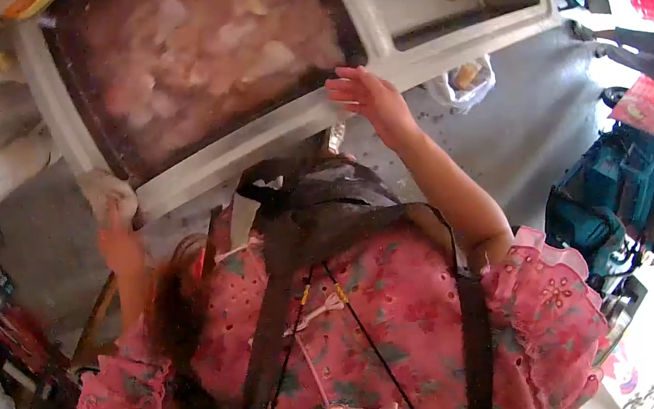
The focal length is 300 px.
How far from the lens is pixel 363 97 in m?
0.405

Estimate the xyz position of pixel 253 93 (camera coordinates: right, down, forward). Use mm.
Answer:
(-131, -201, 507)

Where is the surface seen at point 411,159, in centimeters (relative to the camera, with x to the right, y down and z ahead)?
(10.9, -5.6, 37.2)

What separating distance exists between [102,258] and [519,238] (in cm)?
60.1

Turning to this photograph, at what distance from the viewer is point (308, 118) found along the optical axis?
1.636 feet

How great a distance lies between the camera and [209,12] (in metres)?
0.426

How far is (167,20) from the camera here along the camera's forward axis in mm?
419

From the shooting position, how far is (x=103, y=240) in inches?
16.57

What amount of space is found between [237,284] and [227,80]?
0.393 meters

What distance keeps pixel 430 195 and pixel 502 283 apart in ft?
0.616

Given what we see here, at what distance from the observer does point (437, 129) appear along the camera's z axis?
57.45 inches

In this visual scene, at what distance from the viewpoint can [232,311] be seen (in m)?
0.225

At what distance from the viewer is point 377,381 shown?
171 mm

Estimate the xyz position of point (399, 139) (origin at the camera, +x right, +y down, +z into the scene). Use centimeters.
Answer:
(9.3, -8.1, 37.0)

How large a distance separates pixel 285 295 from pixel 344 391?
3.52 inches

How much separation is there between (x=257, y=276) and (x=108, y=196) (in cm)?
37.0

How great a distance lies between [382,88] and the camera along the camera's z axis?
1.168 feet
